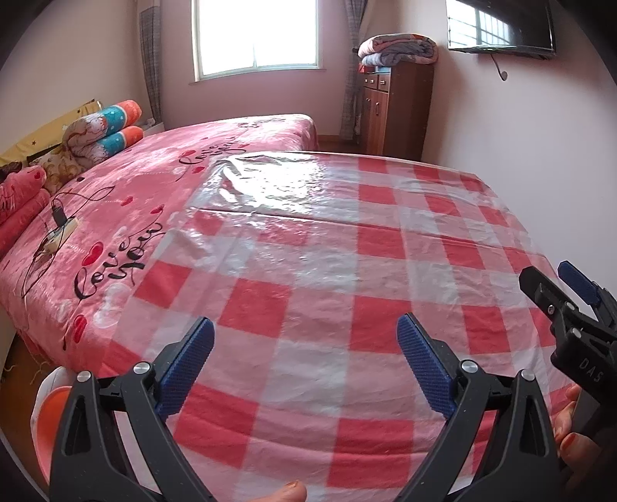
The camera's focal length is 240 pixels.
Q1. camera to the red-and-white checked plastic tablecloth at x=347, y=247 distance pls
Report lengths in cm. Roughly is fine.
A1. 26 centimetres.

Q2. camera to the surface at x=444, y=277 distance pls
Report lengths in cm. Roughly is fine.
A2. 23 centimetres.

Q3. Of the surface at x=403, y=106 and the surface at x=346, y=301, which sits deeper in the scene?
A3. The surface at x=403, y=106.

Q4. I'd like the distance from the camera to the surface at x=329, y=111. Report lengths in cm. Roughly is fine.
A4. 226 centimetres.

